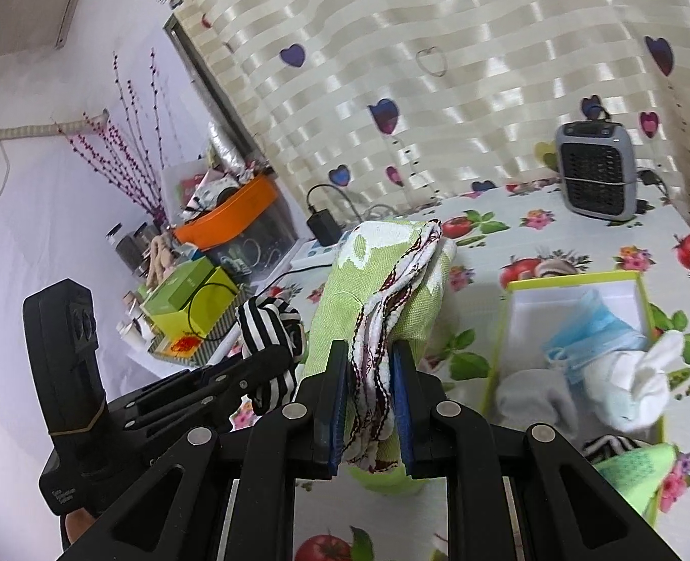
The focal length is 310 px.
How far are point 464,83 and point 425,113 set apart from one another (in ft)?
0.283

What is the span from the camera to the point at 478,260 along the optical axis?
404 mm

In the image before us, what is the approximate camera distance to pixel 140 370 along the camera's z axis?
3.342 ft

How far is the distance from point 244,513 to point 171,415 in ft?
0.349

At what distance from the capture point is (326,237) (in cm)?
61.7

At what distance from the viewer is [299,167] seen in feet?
2.111

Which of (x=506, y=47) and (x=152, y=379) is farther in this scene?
(x=152, y=379)

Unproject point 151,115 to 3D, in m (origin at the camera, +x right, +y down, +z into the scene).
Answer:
(-0.605, -0.494, 0.715)

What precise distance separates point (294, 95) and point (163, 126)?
1.680ft

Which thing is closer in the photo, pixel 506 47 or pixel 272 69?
pixel 506 47

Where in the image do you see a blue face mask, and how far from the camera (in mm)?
(591, 337), 192 mm

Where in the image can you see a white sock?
(636, 382)

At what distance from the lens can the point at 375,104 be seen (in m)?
0.476

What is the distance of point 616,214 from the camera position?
0.285 meters

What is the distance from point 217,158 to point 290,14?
403 millimetres

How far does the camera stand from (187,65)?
58.8cm

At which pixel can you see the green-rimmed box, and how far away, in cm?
(577, 281), 25.2 cm

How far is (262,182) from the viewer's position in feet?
2.316

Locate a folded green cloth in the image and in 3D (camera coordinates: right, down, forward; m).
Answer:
(383, 286), at (0.015, 0.002, 0.119)

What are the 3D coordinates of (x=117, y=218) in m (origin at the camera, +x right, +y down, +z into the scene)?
(-0.893, -0.229, 0.957)

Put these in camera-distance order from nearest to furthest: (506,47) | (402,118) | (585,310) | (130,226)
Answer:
(585,310) < (506,47) < (402,118) < (130,226)
